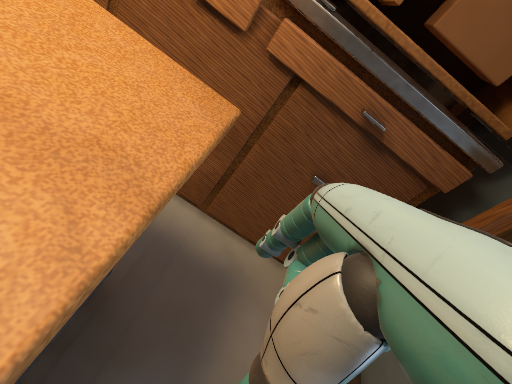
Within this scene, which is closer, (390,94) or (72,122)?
(72,122)

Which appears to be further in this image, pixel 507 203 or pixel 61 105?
pixel 507 203

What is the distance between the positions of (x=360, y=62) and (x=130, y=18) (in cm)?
97.6

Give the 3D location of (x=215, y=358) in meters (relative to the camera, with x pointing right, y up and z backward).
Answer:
(-0.191, -0.787, -1.234)

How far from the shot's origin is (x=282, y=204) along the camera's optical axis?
58.76 inches

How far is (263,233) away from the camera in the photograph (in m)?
1.664

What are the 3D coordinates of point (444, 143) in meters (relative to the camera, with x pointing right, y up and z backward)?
(0.809, 0.208, -1.120)

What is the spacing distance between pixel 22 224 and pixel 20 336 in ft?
0.341

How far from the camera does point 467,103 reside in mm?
1060

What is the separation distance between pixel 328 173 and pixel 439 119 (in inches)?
19.48

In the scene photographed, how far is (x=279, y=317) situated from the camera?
9.3cm

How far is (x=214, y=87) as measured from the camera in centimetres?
120.1

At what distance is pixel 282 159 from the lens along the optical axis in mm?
1327

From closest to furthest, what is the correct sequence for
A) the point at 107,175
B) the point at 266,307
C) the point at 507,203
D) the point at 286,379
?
the point at 286,379 < the point at 107,175 < the point at 507,203 < the point at 266,307

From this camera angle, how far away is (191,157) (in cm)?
45.0

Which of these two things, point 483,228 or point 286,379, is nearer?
point 286,379

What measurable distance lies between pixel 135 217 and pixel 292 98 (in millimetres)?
980

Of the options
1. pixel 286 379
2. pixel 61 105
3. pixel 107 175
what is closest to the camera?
pixel 286 379

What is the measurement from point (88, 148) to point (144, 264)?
111.2 cm

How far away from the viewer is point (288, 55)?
102.2 cm

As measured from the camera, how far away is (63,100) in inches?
14.78

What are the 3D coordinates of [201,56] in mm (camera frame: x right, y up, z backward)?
(-237, 590, -1136)

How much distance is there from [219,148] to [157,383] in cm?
107.8
